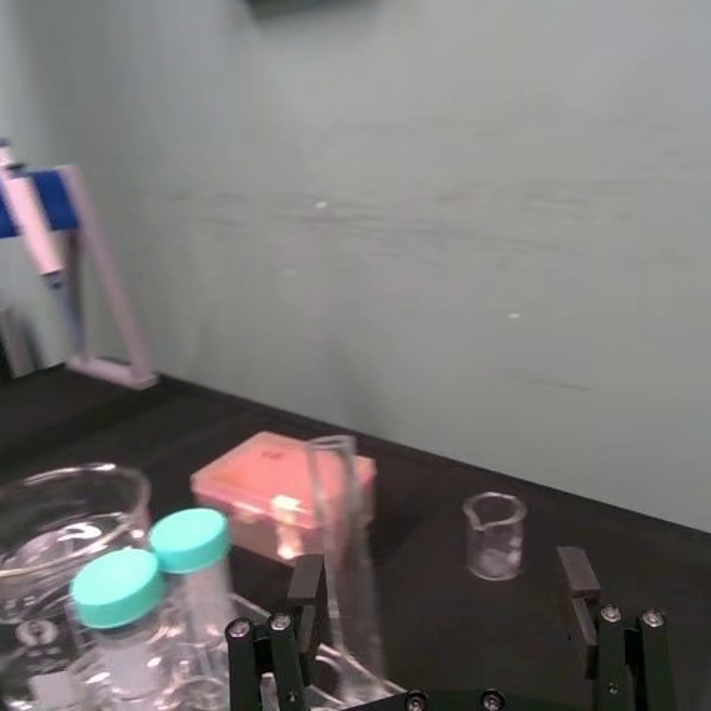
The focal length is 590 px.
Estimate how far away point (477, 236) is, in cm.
77.5
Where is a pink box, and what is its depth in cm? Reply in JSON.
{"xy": [261, 485], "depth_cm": 43.4}
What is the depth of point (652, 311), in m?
0.684
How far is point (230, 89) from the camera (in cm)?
92.2
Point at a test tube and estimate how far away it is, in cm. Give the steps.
Position in the image: (191, 536)
Edges: (187, 510), (201, 643)
Size in pixels = √((201 - 187)² + (643 - 510)²) = 134 px
True size ≈ 6.3 cm
Depth = focal length · true size / size in pixels = 590 · 6.3 / 134 = 27.7 cm
